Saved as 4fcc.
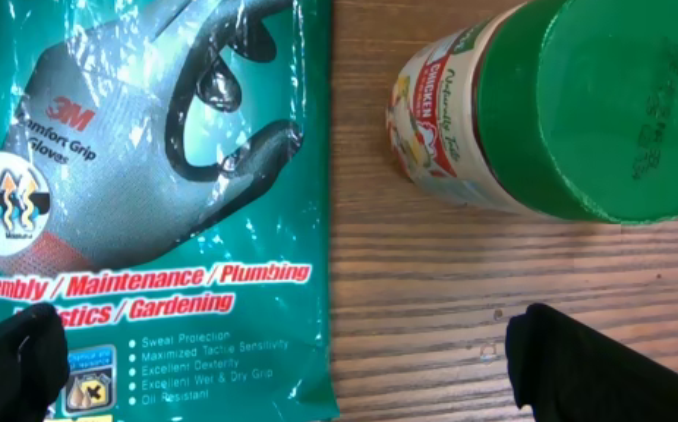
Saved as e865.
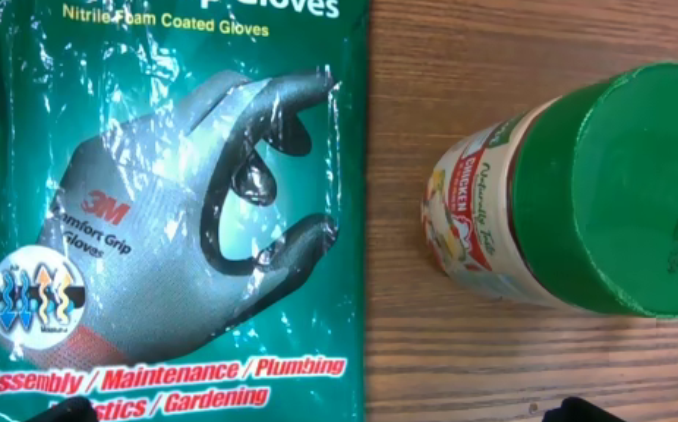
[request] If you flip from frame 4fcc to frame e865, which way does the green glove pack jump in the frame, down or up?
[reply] Down
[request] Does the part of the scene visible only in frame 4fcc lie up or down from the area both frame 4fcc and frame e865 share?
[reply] Down
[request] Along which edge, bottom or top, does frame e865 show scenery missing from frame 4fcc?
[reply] Top
